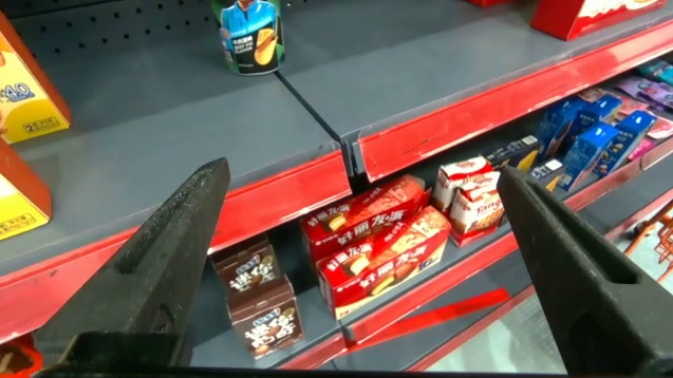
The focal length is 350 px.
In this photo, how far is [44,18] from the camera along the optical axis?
382mm

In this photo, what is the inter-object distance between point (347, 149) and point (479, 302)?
3.046 feet

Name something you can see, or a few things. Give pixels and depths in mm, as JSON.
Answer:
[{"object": "shelf", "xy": [209, 136], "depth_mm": 312}]

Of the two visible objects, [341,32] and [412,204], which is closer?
[341,32]

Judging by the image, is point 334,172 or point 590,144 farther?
point 590,144

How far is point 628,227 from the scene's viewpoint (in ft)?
3.773

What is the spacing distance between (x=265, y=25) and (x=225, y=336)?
1.610 ft

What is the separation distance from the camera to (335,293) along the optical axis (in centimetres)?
54.6

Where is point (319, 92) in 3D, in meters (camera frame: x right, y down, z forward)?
(-0.018, -0.097, 0.357)

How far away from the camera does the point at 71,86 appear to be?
0.375m

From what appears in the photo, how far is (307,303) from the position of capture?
63.0cm

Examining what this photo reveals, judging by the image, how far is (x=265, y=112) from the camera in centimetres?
33.8

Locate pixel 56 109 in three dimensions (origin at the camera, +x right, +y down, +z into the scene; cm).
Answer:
(-24.7, -7.0, 31.0)

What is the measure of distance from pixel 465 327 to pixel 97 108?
100.8cm

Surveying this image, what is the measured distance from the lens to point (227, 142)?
12.03 inches

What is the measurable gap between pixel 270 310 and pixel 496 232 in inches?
19.48

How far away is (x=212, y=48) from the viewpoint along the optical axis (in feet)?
1.447

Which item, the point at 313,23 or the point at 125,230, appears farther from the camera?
the point at 313,23
